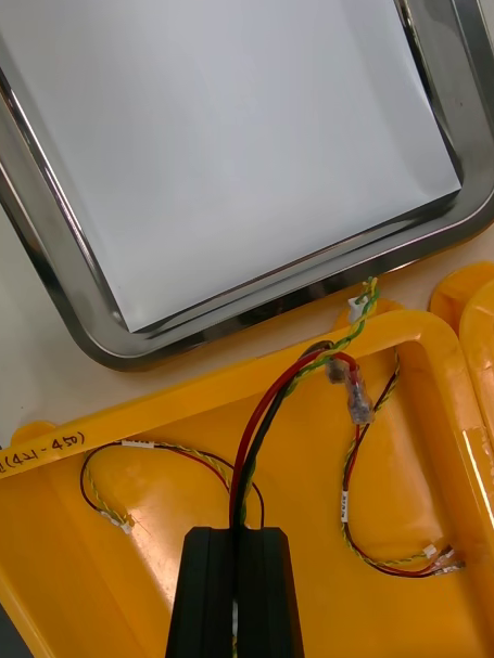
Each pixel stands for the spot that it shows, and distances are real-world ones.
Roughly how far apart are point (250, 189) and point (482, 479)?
197 millimetres

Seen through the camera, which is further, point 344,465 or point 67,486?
point 67,486

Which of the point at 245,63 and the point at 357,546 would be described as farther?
the point at 357,546

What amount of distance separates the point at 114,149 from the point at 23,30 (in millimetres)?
81

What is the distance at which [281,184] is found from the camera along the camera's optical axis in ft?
0.809

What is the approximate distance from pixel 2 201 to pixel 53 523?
22.7 centimetres

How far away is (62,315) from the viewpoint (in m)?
0.250

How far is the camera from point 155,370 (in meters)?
0.290

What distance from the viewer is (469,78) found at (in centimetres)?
20.2

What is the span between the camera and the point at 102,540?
1.067ft

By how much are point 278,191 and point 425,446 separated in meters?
0.187

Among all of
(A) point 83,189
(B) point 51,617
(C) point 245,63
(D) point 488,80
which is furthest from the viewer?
(B) point 51,617

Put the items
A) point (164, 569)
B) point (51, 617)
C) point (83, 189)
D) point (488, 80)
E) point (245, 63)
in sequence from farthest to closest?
point (164, 569) → point (51, 617) → point (83, 189) → point (245, 63) → point (488, 80)

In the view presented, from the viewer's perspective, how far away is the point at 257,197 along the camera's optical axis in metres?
0.250

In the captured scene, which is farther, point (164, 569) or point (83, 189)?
point (164, 569)

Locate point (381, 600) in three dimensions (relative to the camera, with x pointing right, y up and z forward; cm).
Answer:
(9.9, -20.0, 31.3)

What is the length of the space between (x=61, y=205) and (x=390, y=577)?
1.109ft

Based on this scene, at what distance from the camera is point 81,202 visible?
0.261 metres

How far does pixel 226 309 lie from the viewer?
25.2cm

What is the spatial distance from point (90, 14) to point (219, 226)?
135mm

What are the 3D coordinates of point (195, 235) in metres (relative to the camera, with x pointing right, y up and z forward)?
(-0.031, 0.056, 0.259)

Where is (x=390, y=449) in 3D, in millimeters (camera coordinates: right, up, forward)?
(94, -79, 283)

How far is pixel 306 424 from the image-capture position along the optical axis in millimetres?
283
